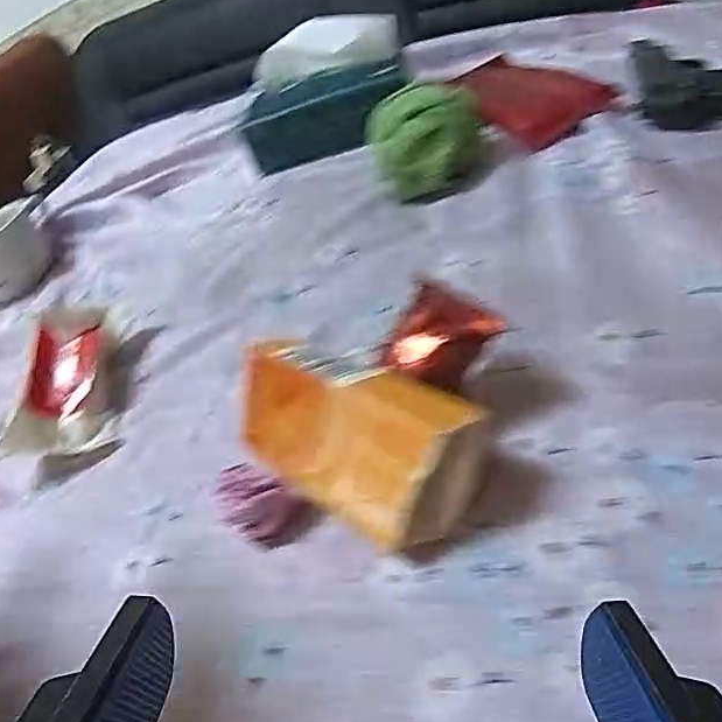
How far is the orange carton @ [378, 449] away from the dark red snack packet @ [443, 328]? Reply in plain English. The segment joining the orange carton @ [378, 449] and the dark red snack packet @ [443, 328] has a length of 2.2 in.
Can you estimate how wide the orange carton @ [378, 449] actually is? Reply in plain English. The orange carton @ [378, 449] has a width of 2.2 in.
